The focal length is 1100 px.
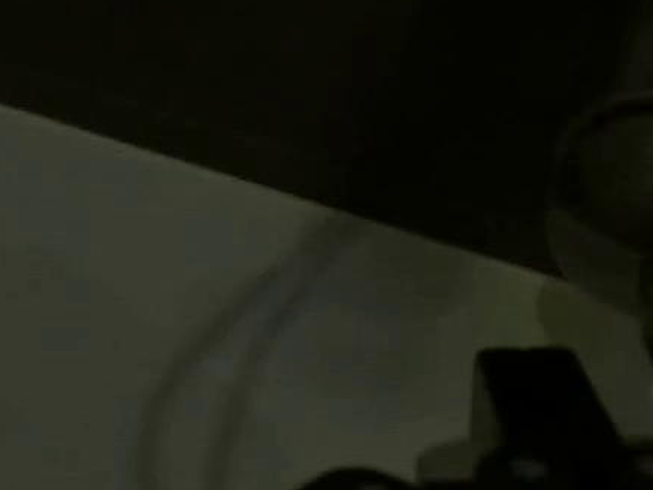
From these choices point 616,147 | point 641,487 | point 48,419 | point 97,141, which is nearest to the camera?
point 641,487

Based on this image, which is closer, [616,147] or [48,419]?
[616,147]

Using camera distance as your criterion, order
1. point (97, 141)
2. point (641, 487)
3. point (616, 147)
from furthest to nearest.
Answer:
1. point (97, 141)
2. point (616, 147)
3. point (641, 487)

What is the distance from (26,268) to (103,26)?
0.305 ft

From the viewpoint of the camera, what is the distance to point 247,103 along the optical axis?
37.3cm

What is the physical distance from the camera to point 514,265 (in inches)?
13.92

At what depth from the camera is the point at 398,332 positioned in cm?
34.1

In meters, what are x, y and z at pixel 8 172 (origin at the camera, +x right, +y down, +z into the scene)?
(-0.105, -0.024, 0.366)

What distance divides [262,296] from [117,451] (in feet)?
0.22

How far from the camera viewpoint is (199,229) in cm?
35.7

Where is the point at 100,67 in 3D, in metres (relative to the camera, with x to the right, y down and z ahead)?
(-0.077, -0.060, 0.379)

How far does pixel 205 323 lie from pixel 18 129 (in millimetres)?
98

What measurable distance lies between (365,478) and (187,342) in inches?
8.68

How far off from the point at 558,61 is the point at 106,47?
0.15 m

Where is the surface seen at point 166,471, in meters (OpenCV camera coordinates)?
(-0.047, 0.066, 0.316)

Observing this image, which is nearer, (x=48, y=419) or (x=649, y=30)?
(x=649, y=30)

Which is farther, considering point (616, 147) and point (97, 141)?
point (97, 141)

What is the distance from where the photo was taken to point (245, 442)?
321 mm

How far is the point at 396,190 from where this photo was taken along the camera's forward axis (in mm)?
359

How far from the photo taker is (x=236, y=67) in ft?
1.24

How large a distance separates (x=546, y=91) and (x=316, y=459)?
0.488 ft

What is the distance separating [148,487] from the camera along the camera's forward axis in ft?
1.03

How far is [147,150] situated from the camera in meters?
0.37
